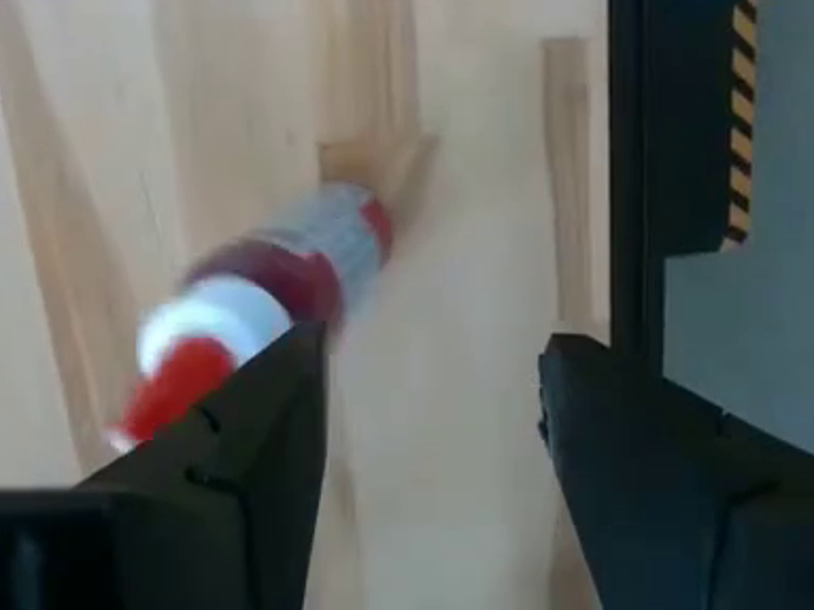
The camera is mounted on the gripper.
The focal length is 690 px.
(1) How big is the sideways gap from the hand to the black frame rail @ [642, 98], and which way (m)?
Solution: right by 0.079 meters
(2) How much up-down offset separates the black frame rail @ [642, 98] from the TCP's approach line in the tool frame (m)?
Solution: up by 0.019 meters
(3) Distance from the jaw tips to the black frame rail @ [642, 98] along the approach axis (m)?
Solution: ~0.140 meters
